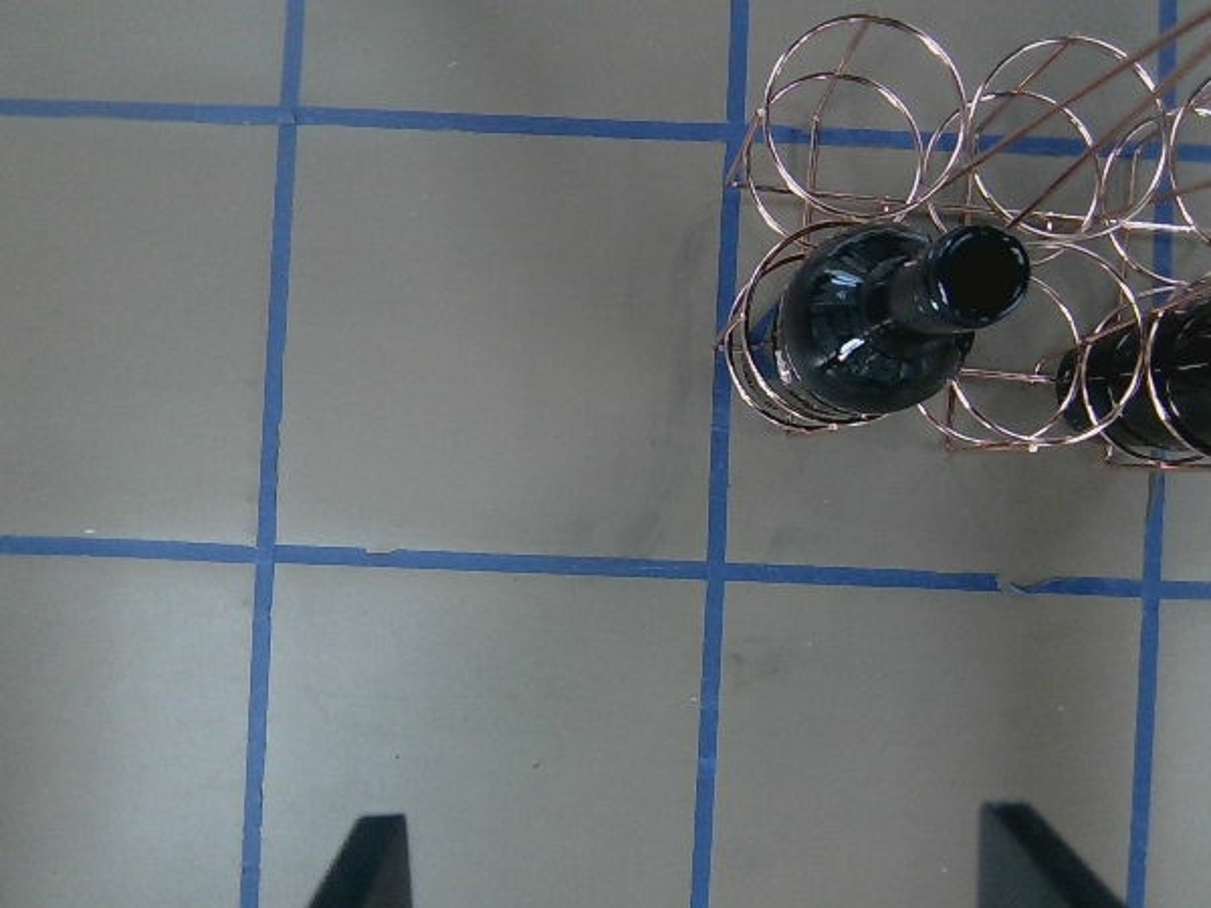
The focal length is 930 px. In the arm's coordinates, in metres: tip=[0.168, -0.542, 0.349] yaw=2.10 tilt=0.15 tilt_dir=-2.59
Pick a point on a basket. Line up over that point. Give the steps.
Basket: at (876, 122)
Spot straight below the gripper: (646, 627)
Gap right in the image ~ 0.131 m
Gap up in the image ~ 0.272 m
Image right, in the arm's axes = (cos(yaw), sin(yaw)) = (cos(2.10), sin(2.10)) = (-0.505, 0.863)
Image up, in the arm's axes = (-sin(yaw), cos(yaw)) = (-0.863, -0.505)
Move = gap right * image right + gap up * image up = 0.131 * (-0.505, 0.863) + 0.272 * (-0.863, -0.505) = (-0.301, -0.024) m
Goal = tip + move = (0.168, -0.542) + (-0.301, -0.024) = (-0.133, -0.566) m
Distance to move = sqrt((-0.301)**2 + (-0.024)**2) = 0.302 m
Lined up before the move (within 0.02 m)? 0.302 >= 0.02, so no
